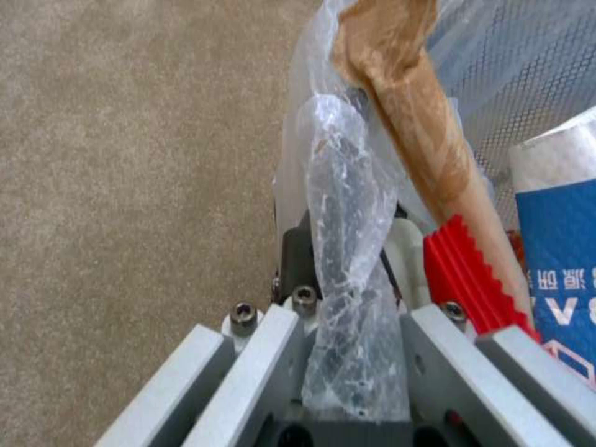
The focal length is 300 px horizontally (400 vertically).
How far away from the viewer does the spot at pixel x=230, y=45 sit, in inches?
23
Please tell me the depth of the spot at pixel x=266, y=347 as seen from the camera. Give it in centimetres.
8
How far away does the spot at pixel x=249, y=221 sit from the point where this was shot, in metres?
0.41
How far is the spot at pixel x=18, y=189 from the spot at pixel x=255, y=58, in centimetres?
38
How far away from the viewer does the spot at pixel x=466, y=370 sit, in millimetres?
67
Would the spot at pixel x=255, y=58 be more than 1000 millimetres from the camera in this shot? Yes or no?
No
